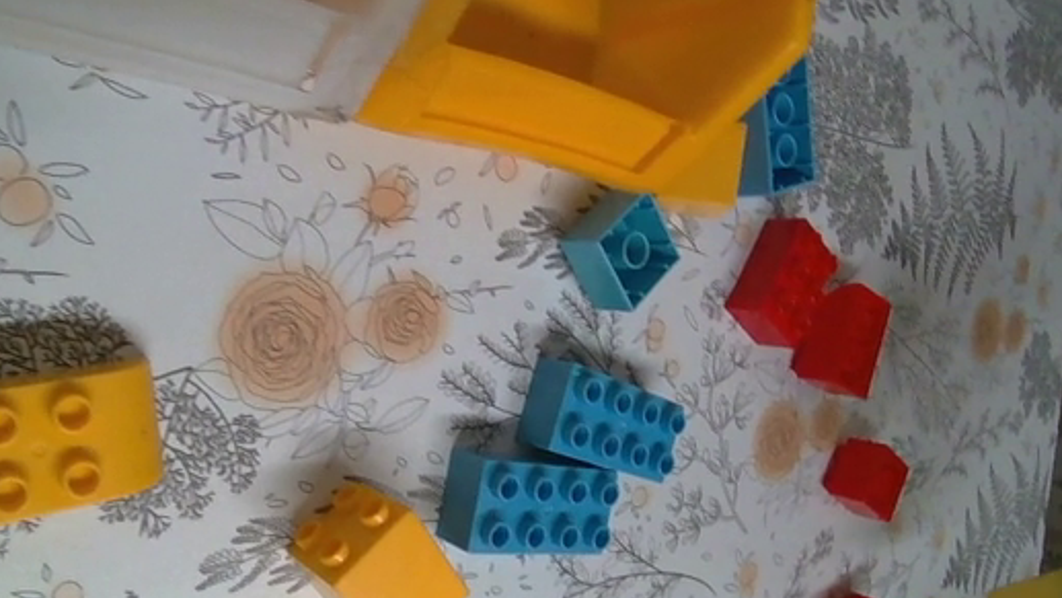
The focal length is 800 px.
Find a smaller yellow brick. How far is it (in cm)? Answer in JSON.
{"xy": [378, 568], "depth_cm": 22.7}
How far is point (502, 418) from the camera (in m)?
0.286
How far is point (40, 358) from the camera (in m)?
0.201
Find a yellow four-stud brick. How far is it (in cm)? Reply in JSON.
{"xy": [11, 440], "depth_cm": 17.8}
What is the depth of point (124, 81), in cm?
20.5
